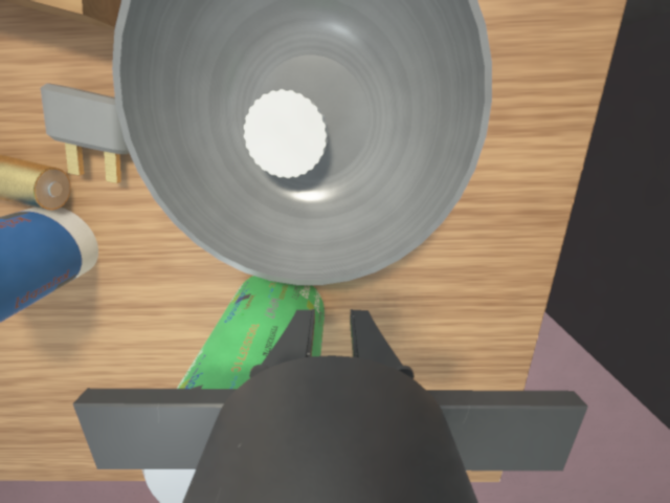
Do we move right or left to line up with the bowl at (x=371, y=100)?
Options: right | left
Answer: right
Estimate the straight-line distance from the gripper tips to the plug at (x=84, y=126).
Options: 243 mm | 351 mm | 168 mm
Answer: 168 mm
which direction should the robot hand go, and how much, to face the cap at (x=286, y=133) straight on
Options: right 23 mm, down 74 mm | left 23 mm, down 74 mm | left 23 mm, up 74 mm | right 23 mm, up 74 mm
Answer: left 23 mm, up 74 mm
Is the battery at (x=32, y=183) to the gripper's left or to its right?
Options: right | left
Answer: left
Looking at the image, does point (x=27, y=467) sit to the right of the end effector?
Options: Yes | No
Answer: No
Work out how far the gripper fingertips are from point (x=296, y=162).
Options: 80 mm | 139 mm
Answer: 80 mm
